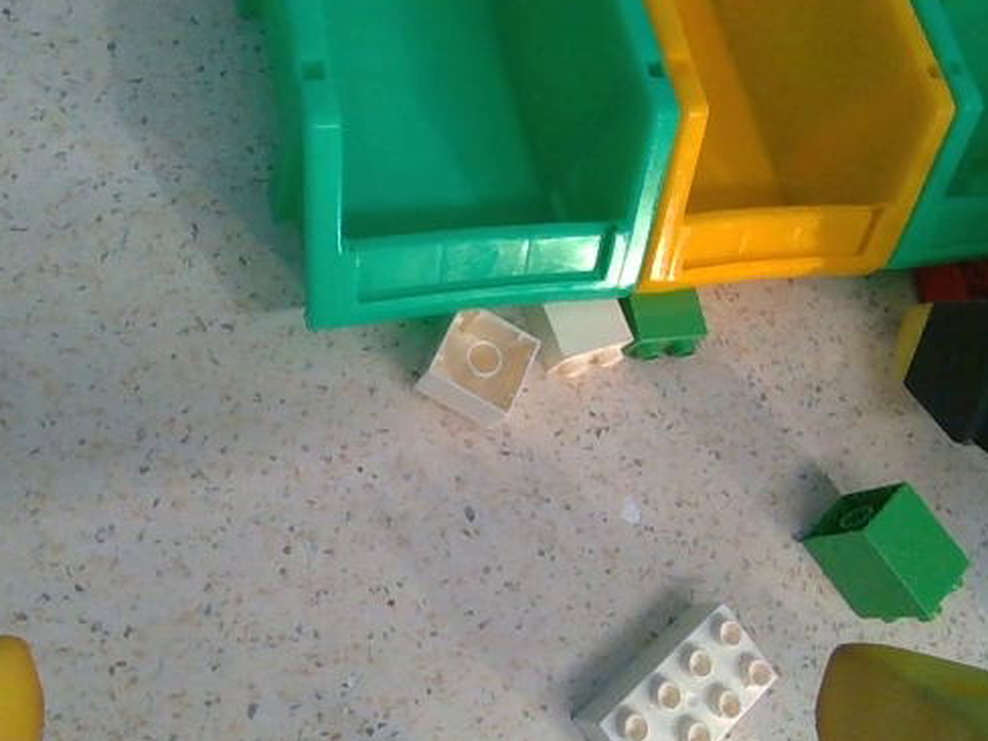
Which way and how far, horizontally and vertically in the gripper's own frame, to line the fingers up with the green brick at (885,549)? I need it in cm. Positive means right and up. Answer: (16.6, -10.5)
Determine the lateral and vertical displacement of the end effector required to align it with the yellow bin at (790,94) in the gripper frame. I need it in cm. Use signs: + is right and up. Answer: (15.8, 3.5)
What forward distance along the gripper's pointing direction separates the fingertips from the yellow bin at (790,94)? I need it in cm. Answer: 30.0
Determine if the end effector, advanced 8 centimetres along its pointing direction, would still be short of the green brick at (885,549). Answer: Yes
